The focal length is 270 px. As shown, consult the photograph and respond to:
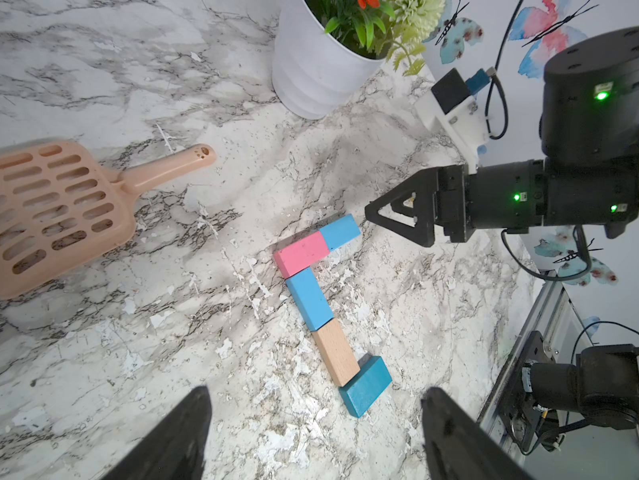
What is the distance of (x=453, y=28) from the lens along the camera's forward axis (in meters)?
0.627

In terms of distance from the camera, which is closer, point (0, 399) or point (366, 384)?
point (0, 399)

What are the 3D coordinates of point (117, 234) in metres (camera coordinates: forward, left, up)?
(0.210, 0.160, 0.004)

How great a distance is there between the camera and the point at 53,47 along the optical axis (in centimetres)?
24.5

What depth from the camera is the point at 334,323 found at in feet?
0.952

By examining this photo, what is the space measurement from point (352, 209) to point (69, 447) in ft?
1.111

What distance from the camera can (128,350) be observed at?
8.23 inches

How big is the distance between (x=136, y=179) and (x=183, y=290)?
0.103 meters

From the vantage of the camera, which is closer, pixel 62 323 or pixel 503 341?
pixel 62 323

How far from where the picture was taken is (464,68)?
2.088ft

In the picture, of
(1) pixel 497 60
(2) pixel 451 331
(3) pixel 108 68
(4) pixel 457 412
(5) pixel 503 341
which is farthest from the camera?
(1) pixel 497 60

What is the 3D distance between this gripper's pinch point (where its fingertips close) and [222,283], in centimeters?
18.9

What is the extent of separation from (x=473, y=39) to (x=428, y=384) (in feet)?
2.212

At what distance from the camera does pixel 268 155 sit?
32.9 cm

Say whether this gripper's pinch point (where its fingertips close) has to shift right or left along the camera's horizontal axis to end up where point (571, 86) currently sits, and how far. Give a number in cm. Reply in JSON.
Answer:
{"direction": "right", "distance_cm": 15.5}

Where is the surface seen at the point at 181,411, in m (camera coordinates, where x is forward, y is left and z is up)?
(0.077, 0.040, -0.047)

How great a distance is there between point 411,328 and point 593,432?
49.3 cm

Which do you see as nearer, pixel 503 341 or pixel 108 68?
pixel 108 68

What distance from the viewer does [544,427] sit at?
427mm

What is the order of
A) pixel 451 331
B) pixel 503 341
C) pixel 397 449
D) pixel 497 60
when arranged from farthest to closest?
pixel 497 60 → pixel 503 341 → pixel 451 331 → pixel 397 449

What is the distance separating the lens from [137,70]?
0.277 m

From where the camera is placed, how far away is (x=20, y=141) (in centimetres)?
21.3

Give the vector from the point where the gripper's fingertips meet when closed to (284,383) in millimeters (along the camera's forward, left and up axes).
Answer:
(167, 32, -80)

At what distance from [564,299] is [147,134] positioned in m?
0.851

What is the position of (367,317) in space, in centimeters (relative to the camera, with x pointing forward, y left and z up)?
(33.2, -5.9, -9.1)

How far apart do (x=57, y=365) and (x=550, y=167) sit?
38.6cm

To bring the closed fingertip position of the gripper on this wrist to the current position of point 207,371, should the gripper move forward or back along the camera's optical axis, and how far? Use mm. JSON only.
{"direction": "forward", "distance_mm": 137}
